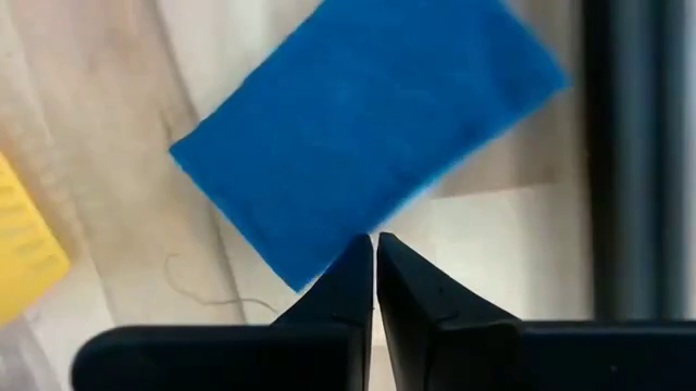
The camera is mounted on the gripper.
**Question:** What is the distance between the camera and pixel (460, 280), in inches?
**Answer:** 5 inches.

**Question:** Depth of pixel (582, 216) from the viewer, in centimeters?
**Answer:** 12 centimeters.

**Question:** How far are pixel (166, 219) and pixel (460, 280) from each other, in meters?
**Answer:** 0.11 meters.

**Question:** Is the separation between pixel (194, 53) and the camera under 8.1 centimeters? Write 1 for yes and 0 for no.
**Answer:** 0

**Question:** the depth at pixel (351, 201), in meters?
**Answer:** 0.12 meters.

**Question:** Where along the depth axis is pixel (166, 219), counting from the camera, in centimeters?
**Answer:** 14 centimeters.

